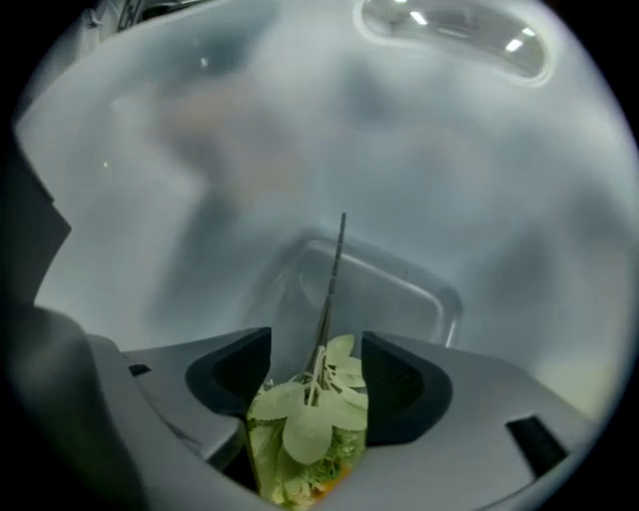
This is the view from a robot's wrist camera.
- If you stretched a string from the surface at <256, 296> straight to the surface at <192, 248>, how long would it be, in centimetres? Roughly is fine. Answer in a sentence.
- They're about 13 centimeters apart.
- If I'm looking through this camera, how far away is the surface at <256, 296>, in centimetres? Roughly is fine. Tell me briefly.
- 20 centimeters.
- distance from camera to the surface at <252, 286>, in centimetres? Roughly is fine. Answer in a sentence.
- It's 20 centimeters away.
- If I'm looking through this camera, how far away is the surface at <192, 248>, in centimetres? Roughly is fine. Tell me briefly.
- About 20 centimeters from the camera.
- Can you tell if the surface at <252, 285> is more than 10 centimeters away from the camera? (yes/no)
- yes
